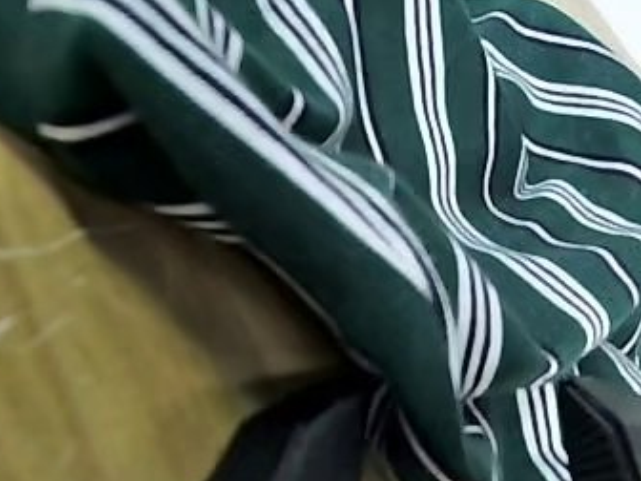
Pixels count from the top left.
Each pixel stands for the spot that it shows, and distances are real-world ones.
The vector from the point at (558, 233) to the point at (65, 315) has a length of 12.1 centimeters.
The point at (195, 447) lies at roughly 8.8 centimeters from the camera.
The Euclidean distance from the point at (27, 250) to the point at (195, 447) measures 3.8 centimeters.
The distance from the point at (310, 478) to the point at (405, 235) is 3.5 centimeters.
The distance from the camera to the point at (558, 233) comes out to 15.5 centimeters.
